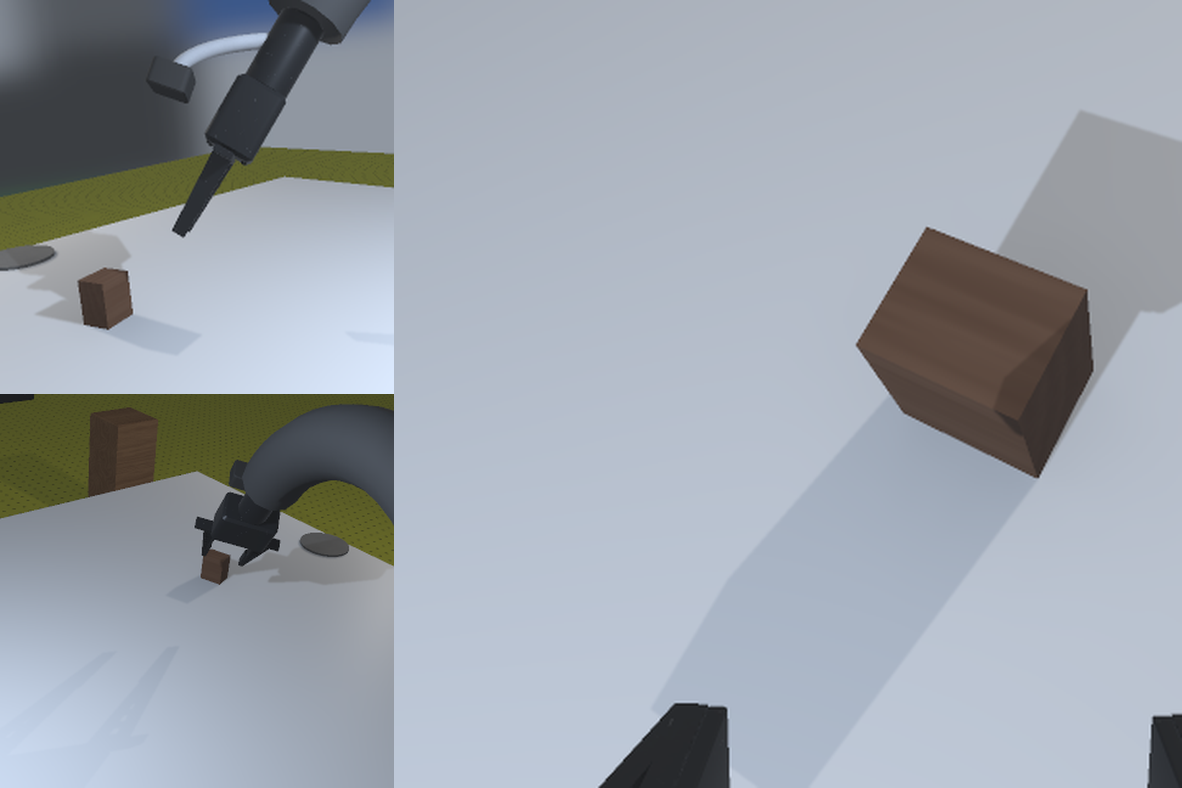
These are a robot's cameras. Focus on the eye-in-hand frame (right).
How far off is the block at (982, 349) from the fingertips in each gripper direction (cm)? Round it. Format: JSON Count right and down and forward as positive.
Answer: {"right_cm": 1, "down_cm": -4, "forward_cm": 7}
